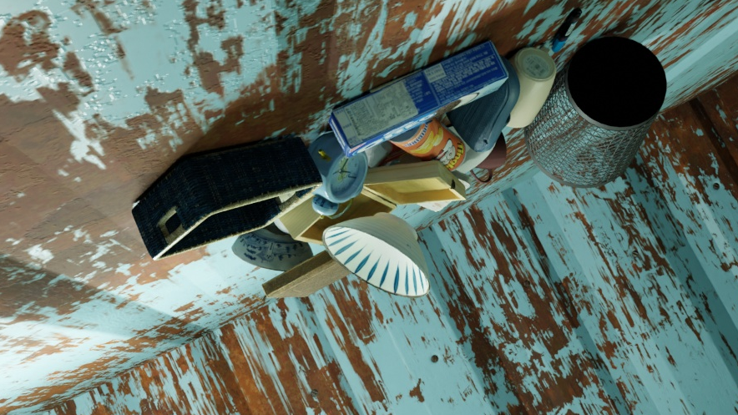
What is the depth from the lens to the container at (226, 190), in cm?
93.1
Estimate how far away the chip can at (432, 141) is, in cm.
110.3
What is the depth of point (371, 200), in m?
1.173
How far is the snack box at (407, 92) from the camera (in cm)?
96.1
